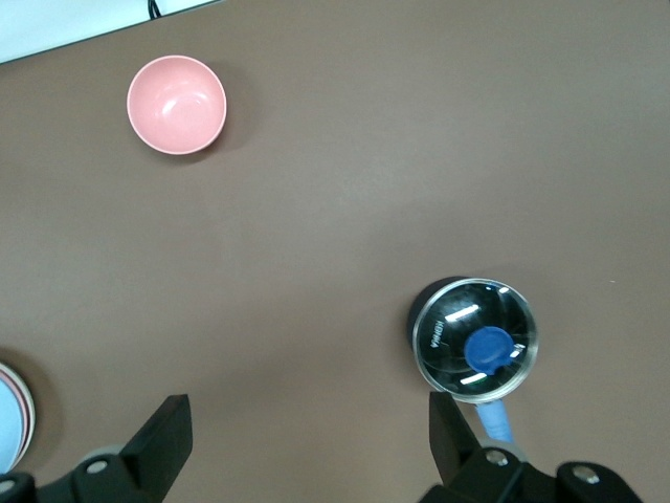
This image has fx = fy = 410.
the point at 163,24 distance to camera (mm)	600
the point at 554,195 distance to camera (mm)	627
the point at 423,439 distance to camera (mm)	645
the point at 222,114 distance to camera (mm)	596
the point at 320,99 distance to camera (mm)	611
